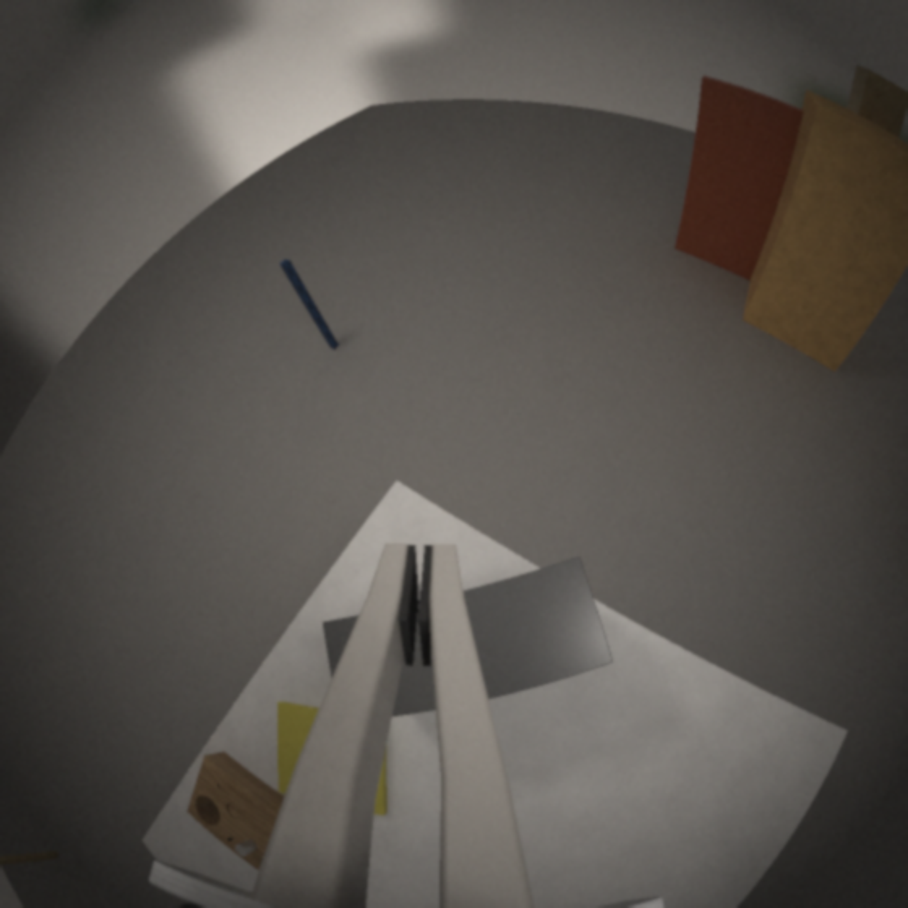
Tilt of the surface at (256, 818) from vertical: 90°
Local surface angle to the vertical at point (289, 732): 90°
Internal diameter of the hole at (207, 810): 0.050 metres
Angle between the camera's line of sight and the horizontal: 61°
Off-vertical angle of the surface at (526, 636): 90°
